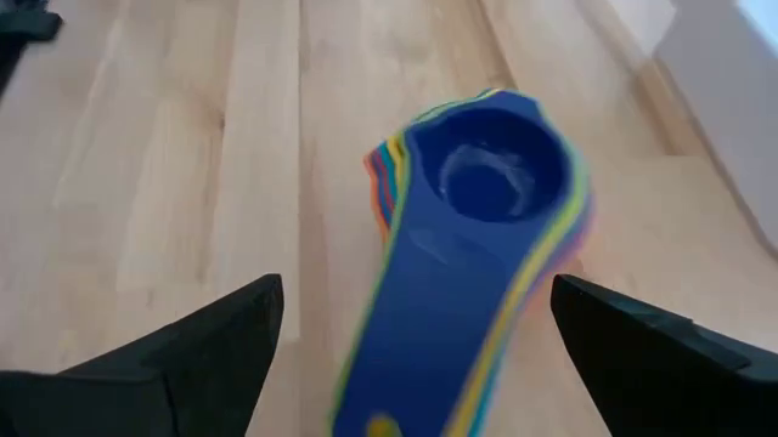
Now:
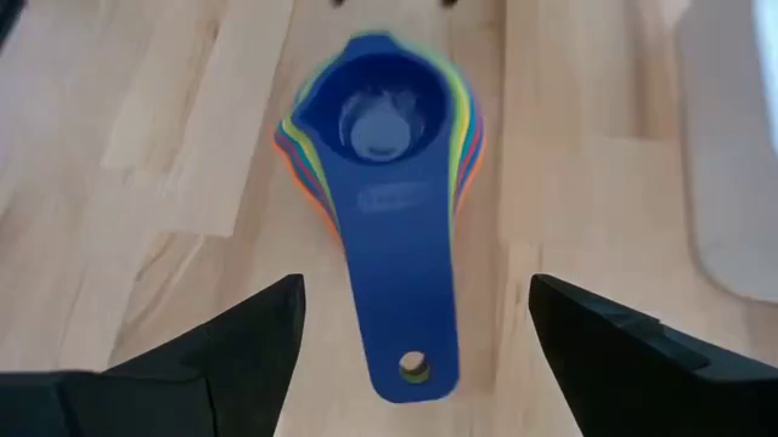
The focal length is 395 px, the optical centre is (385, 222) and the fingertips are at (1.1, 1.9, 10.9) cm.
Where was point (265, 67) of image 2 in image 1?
[286, 149]
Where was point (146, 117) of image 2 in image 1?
[162, 223]
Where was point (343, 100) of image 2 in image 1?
[454, 146]
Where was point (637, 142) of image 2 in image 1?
[669, 159]
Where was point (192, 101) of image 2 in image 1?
[214, 197]
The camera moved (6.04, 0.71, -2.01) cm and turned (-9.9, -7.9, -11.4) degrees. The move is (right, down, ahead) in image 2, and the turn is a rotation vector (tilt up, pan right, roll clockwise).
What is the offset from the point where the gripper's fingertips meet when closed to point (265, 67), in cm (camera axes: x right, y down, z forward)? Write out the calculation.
Match in image 1: (286, 149)
Lens distortion: small
Without the rotation = (286, 149) rotated by (9.9, 7.9, 11.4) degrees = (362, 65)
Shift in x = 362 − 265 = 97 px
Pixels from centre = 362 − 385 = -23 px
Depth = (focal length × move right − pixels from centre × move ahead) ÷ shift = (395 × 6.04 − (-23) × (-2.01)) ÷ 97 = (2385.8 − 46.23) ÷ 97 = 2339.57 ÷ 97 = 24.1 cm
Right of the camera = (x − centre x) × depth ÷ focal length = (265 − 385) × 24.1 ÷ 395 = -7.3 cm
Down from the camera = (y − centre y) × depth ÷ focal length = (67 − 222) × 24.1 ÷ 395 = -9.5 cm
Offset = (right, down, depth) − fingertips = (-7.3, -9.5, 24.1) − (1.1, 1.9, 10.9) = (-8.4, -11.4, 13.2) cm
Is that point where the fingertips would close? no
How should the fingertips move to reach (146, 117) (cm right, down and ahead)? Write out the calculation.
Match in image 1: (162, 223)
Lens distortion: small
Without the rotation = (162, 223) rotated by (9.9, 7.9, 11.4) degrees = (235, 119)
Shift in x = 235 − 146 = 89 px
Pixels from centre = 235 − 385 = -150 px
Depth = (focal length × move right − pixels from centre × move ahead) ÷ shift = (395 × 6.04 − (-150) × (-2.01)) ÷ 89 = (2385.8 − 301.5) ÷ 89 = 2084.3 ÷ 89 = 23.4 cm
Right of the camera ≈ -14.3 cm
Down from the camera ≈ -6.3 cm
Offset = (right, down, depth) − fingertips = (-14.3, -6.3, 23.4) − (1.1, 1.9, 10.9) = (-15.4, -8.2, 12.5) cm
Is that point where the fingertips would close? no
